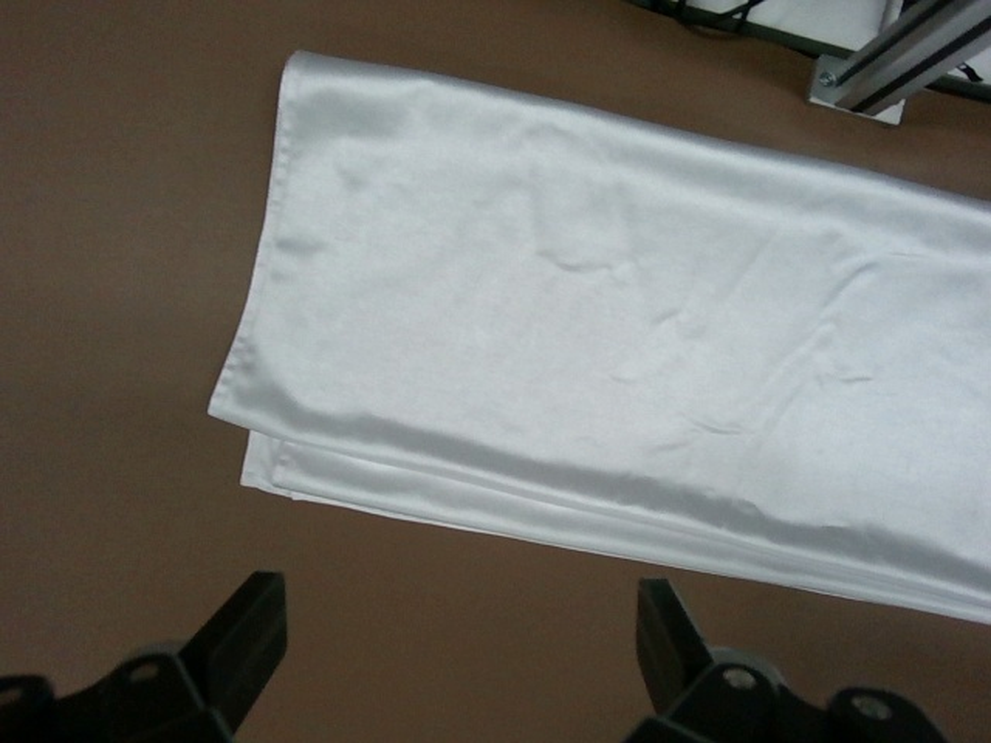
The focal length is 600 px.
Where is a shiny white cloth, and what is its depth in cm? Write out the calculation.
Location: (545, 321)
Opposite edges: (593, 550), (674, 130)
Span in pixels = sqrt((674 - 593)**2 + (550 - 130)**2) = 428 px
Physical span ~ 35.7 cm
Distance from the camera = focal length * physical span / span in pixels = 600 * 35.7 / 428 = 50.0 cm
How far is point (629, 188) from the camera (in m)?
0.50
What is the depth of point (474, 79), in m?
0.50
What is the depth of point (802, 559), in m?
0.50
